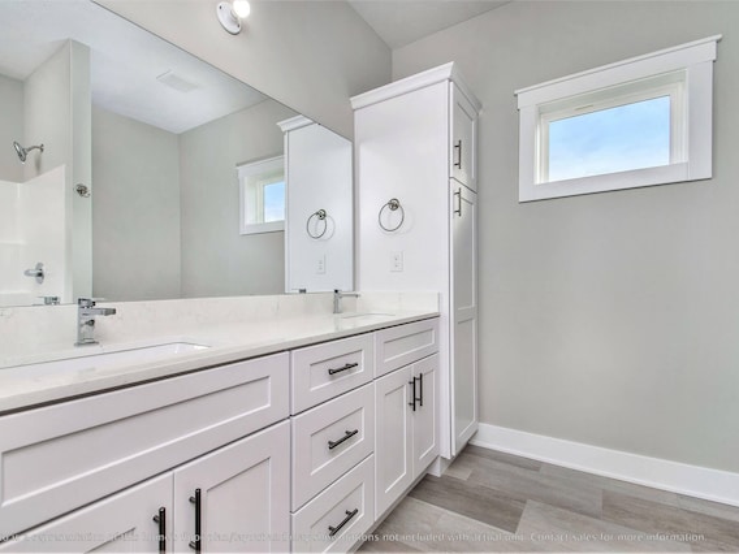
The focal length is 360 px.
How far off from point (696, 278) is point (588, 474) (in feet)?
3.79

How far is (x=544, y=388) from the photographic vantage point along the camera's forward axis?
2.16 metres

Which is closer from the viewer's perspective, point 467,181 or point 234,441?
point 234,441

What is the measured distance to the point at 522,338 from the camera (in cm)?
222

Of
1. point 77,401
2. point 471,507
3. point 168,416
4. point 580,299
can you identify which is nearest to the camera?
point 77,401

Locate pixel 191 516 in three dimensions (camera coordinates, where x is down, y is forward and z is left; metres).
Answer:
(0.52, 0.78, 0.39)

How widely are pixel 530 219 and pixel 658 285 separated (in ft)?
2.36

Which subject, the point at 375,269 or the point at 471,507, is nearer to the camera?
the point at 471,507

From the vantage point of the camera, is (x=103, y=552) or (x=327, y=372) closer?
(x=103, y=552)

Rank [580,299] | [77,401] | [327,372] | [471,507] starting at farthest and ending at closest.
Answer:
[580,299]
[471,507]
[327,372]
[77,401]

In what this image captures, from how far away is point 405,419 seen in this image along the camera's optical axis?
5.34 ft

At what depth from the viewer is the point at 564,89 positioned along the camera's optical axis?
82.5 inches

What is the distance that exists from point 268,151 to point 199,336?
986mm

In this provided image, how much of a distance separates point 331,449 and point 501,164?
6.30 feet

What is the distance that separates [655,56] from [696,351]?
1497 mm

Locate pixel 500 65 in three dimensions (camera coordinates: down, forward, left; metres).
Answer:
(-1.33, 2.30, -0.82)

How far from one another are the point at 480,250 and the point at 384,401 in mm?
1270

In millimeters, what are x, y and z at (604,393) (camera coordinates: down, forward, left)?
(637, 2012, -1280)

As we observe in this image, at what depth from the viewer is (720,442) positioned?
69.5 inches

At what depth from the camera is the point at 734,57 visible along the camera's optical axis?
173 cm

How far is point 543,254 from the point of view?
85.3 inches

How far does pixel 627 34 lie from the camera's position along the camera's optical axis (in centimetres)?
197

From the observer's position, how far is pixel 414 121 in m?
2.05
